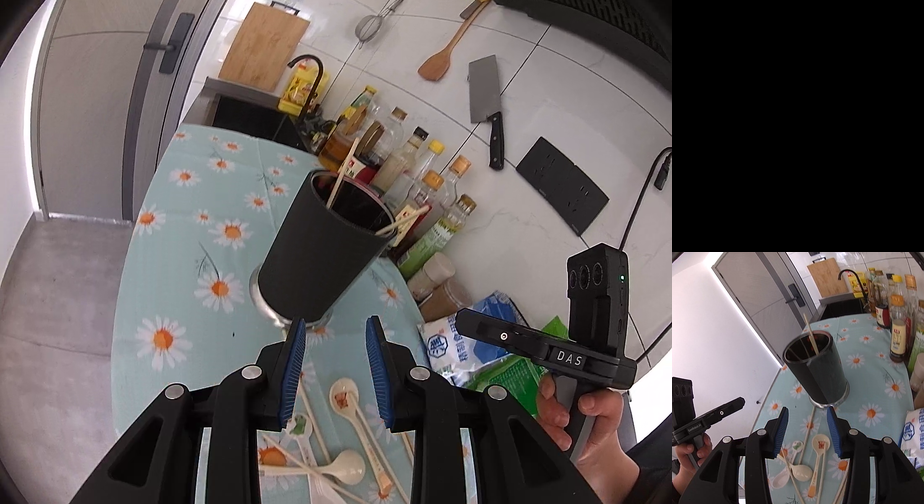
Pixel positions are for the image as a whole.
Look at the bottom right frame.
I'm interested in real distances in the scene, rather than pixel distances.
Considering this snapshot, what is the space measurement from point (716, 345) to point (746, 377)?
605 millimetres

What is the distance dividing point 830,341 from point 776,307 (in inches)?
50.65

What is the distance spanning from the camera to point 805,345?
0.276m

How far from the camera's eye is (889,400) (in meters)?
0.222

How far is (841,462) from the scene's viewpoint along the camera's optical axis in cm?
19.3

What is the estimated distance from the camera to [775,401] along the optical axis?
0.409 meters

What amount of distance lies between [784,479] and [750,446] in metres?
0.239

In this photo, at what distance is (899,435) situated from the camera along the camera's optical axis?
16.0cm

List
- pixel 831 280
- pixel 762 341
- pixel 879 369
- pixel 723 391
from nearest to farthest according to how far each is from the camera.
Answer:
pixel 879 369, pixel 831 280, pixel 723 391, pixel 762 341

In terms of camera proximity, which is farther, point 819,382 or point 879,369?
point 879,369

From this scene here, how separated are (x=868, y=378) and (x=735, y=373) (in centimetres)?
148.0

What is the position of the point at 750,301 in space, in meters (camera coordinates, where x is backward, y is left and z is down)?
(-1.188, 0.614, -0.952)

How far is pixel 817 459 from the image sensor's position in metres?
0.215

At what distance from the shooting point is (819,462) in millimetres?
215

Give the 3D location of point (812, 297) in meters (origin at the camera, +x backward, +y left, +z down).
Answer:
(-0.979, -0.123, -0.806)

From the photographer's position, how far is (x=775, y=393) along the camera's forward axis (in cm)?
43.6

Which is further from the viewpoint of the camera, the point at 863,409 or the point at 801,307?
the point at 801,307
